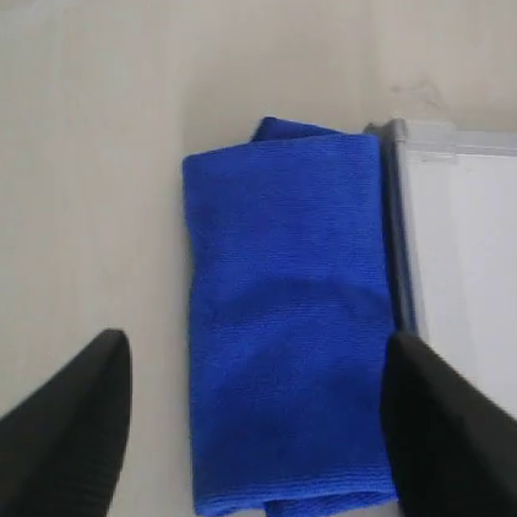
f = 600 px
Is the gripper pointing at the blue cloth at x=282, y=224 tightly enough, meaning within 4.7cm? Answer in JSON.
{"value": true}
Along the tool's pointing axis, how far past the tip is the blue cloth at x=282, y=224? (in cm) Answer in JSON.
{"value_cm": 12.7}
